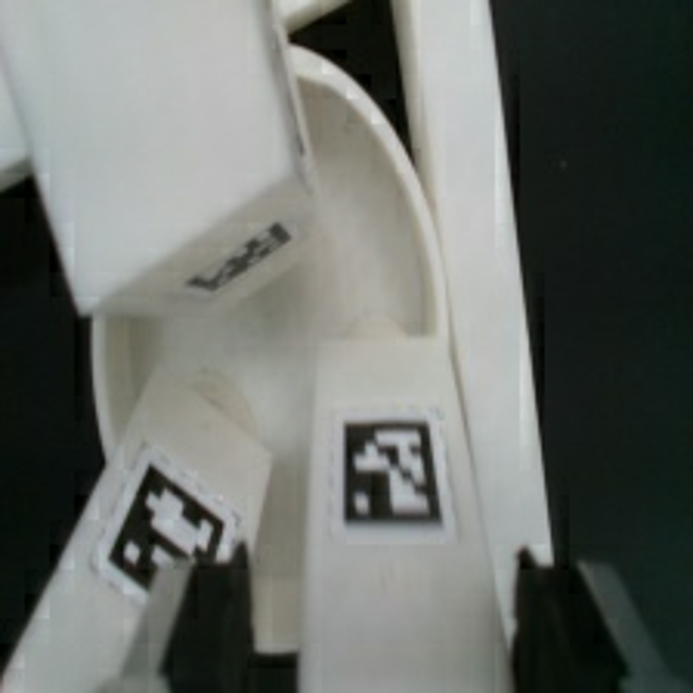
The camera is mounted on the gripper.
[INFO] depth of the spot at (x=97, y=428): 16.9 cm
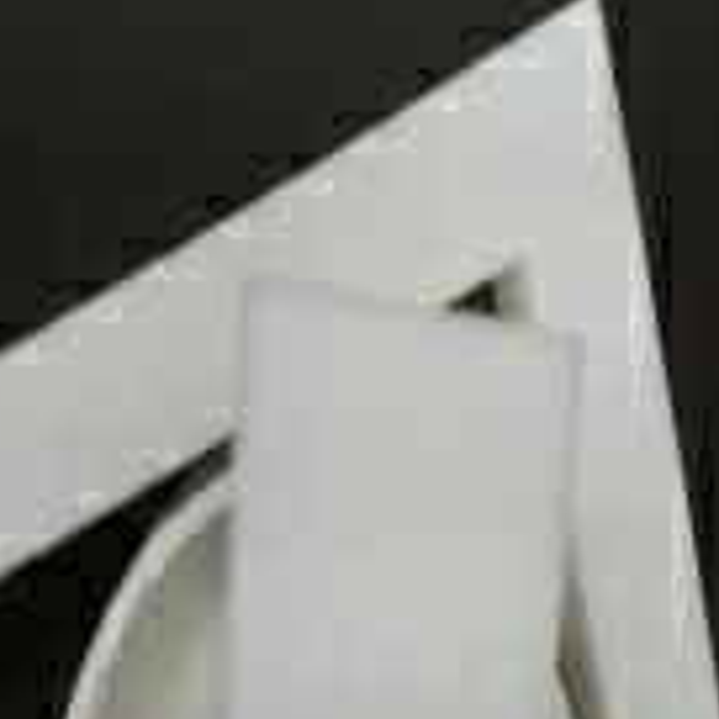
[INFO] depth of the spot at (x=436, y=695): 9.5 cm
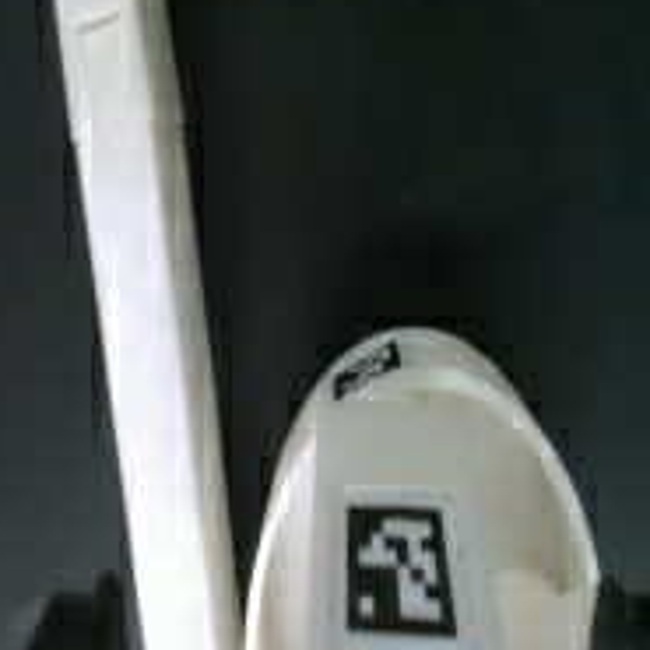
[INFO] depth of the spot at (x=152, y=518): 15.3 cm
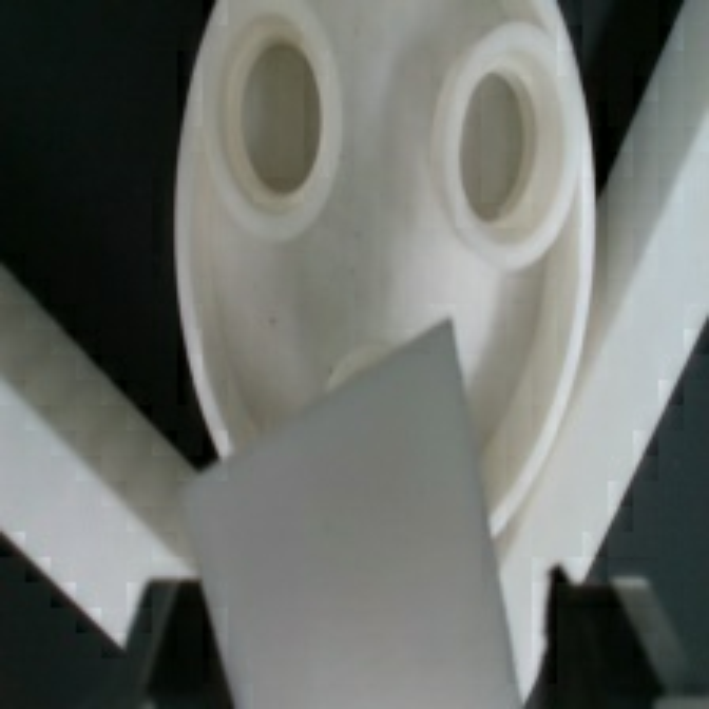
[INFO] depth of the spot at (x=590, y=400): 12.8 cm
